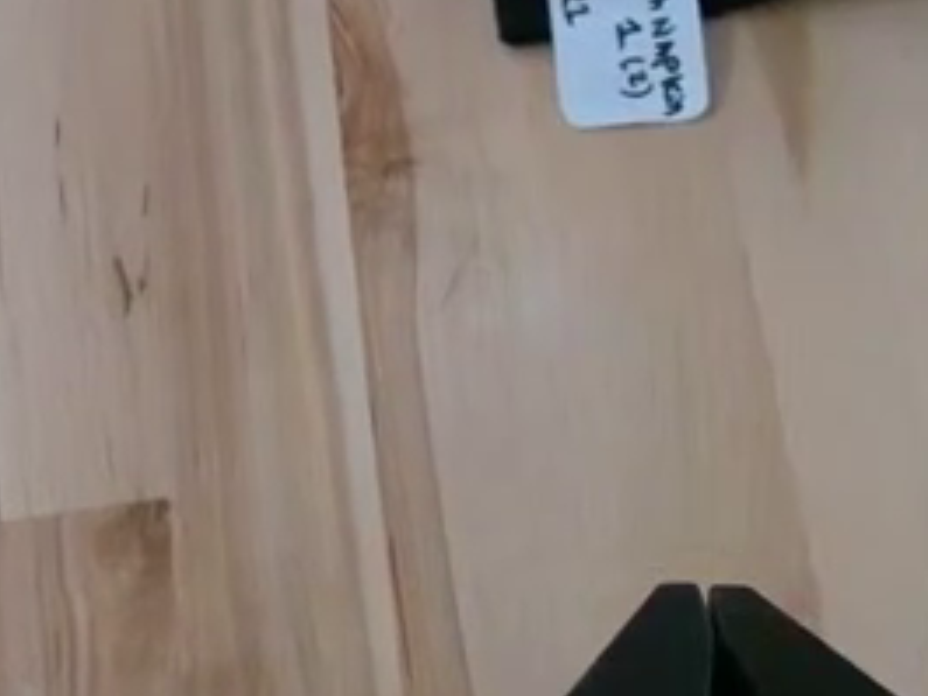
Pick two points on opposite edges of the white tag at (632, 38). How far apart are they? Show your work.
True size ≈ 3.5 cm
Endpoints: (556, 46), (702, 31)
Size in pixels = √((702 − 556)² + (46 − 31)²) = 147 px
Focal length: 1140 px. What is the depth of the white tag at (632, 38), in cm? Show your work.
Distance = focal length × true size / size in pixels = 1140 × 3.5 / 147 = 27.1 cm
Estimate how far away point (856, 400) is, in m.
0.25
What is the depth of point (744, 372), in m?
0.25
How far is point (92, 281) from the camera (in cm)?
25.0
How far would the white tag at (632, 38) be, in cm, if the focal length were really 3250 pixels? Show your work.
Distance = focal length × true size / size in pixels = 3250 × 3.5 / 147 = 77.4 cm
